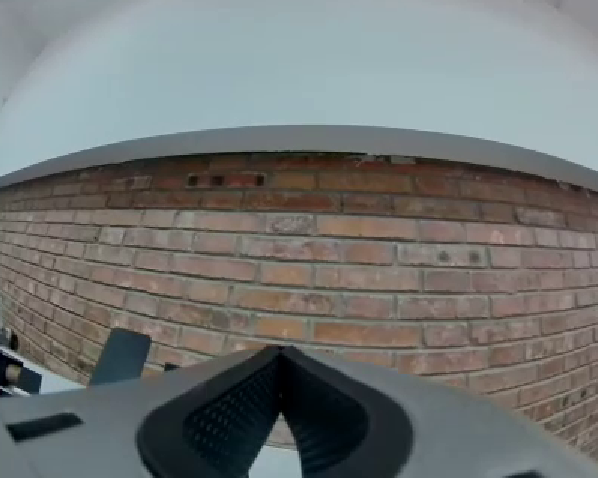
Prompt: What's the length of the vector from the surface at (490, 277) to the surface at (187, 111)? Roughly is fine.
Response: 830 mm

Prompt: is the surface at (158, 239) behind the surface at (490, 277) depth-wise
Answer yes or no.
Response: yes

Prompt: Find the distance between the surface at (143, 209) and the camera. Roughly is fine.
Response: 569 mm

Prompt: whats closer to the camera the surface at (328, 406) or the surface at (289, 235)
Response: the surface at (328, 406)

